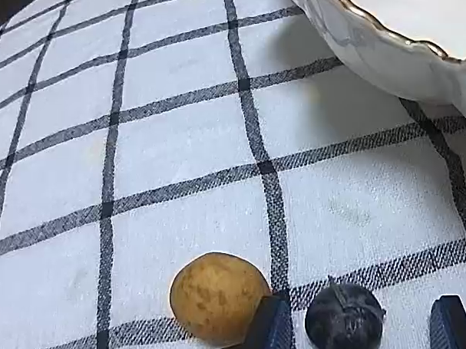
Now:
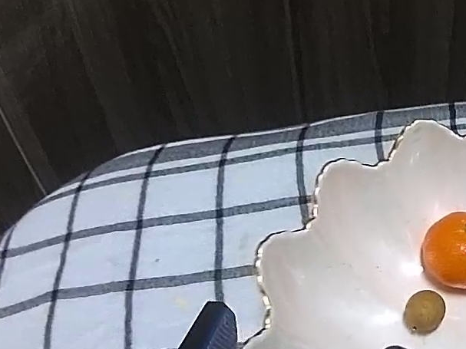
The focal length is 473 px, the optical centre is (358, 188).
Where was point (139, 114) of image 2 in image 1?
out of view
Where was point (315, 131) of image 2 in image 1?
out of view
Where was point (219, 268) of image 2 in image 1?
out of view
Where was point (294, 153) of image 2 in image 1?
out of view
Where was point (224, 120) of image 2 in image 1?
out of view
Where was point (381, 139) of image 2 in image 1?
out of view
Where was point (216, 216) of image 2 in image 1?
out of view
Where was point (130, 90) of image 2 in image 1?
out of view
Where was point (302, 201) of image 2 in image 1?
out of view
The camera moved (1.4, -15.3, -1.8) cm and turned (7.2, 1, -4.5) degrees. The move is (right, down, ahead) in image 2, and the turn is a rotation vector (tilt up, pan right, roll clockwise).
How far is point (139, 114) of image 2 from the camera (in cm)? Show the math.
Same point in image 1: out of view, so can't triangulate
Depth by eye ≈ 53.3 cm
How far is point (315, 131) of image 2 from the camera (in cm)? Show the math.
Same point in image 1: out of view, so can't triangulate
Depth by eye ≈ 38.4 cm
